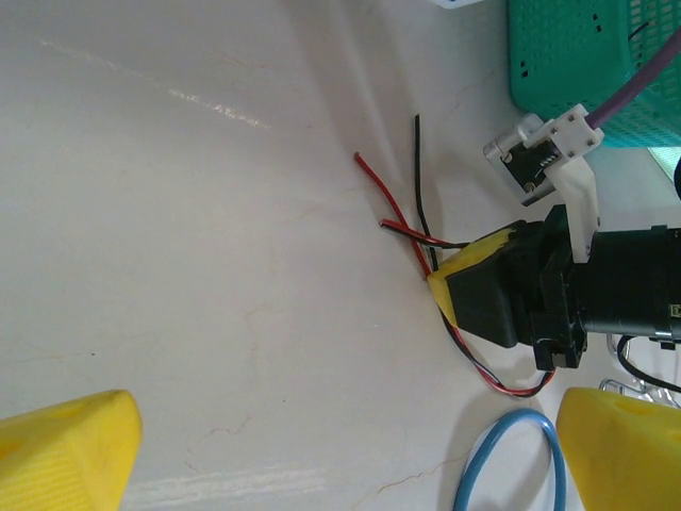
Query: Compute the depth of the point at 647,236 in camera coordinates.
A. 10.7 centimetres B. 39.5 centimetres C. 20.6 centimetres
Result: C.
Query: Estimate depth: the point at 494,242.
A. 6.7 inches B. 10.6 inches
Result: B.
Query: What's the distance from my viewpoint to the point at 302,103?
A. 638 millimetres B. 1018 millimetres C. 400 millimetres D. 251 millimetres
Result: D.
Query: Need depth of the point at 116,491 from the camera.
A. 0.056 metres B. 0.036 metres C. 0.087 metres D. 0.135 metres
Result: C.
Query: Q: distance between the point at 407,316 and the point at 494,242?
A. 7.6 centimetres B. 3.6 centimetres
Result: A.
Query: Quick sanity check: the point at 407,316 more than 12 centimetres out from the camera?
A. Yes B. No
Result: A.
